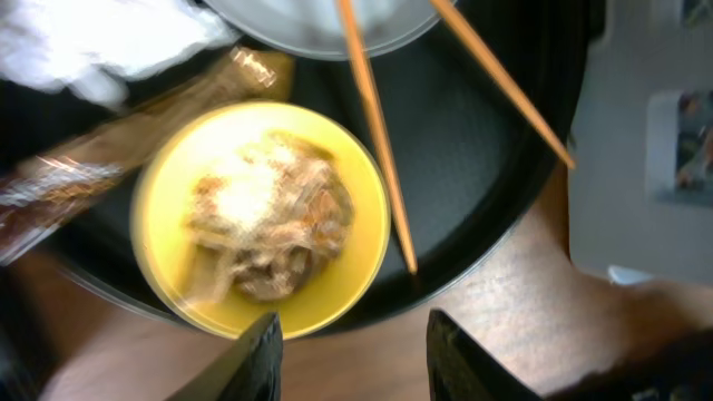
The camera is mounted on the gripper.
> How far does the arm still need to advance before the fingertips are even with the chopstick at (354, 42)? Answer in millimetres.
Roughly 139 mm
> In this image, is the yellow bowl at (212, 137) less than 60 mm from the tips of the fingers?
Nope
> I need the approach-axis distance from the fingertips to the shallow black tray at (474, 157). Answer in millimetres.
Roughly 168 mm
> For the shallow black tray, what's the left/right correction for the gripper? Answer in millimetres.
Right 81 mm
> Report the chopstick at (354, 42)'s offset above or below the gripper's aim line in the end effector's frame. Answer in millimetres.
Up 63 mm
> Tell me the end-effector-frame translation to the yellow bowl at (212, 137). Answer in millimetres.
Left 72 mm, up 22 mm and forward 104 mm
